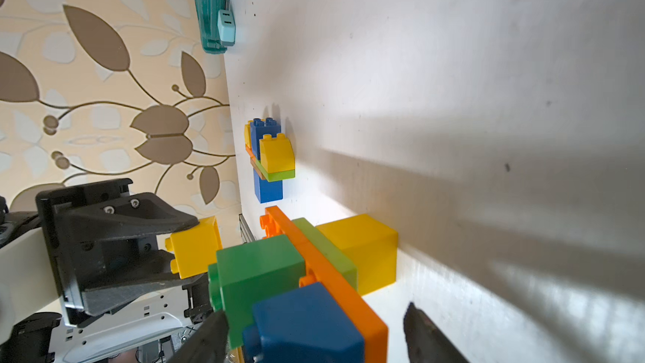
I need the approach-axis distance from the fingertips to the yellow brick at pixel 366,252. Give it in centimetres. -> about 3.9cm
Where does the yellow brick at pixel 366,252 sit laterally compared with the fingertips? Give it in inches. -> right by 1.1in
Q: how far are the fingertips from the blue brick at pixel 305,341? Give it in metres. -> about 0.021m
